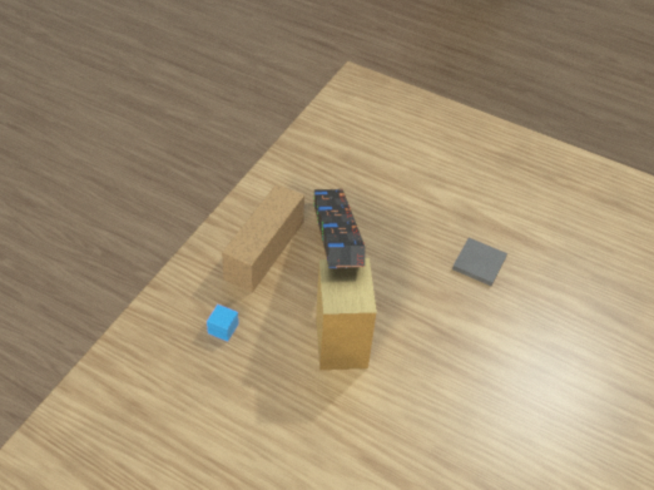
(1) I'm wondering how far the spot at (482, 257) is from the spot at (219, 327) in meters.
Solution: about 0.369 meters
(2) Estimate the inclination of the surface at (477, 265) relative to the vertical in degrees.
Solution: about 90 deg
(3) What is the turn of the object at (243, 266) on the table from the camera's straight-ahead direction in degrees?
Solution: about 25 deg
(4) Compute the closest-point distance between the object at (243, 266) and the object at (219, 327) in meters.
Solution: about 0.051 meters
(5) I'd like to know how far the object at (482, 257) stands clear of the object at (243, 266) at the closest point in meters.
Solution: about 0.215 meters
